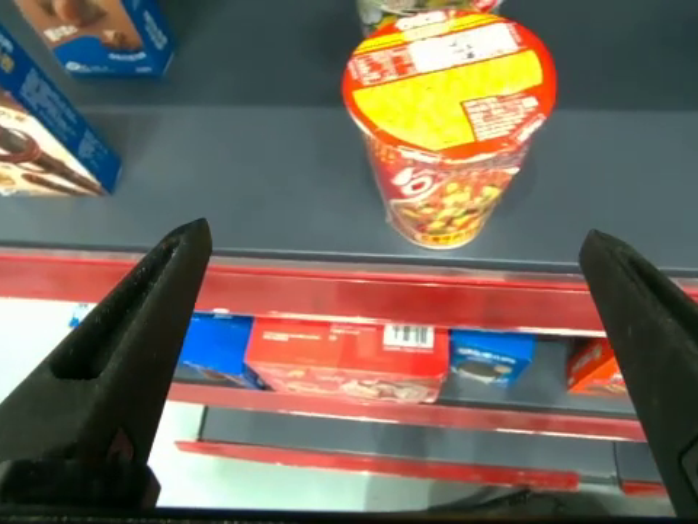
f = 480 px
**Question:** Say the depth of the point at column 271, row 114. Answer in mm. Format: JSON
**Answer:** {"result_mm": 365}

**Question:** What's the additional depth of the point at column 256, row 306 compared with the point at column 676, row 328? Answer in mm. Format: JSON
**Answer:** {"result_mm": 236}

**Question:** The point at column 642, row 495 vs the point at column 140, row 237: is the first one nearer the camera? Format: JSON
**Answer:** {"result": false}

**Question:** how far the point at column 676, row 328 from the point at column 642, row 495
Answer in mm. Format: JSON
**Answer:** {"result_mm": 1174}

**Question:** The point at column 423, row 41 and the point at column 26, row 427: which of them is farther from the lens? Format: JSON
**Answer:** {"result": "point at column 423, row 41"}

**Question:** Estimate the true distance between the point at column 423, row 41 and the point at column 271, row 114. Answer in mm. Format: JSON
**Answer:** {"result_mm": 171}

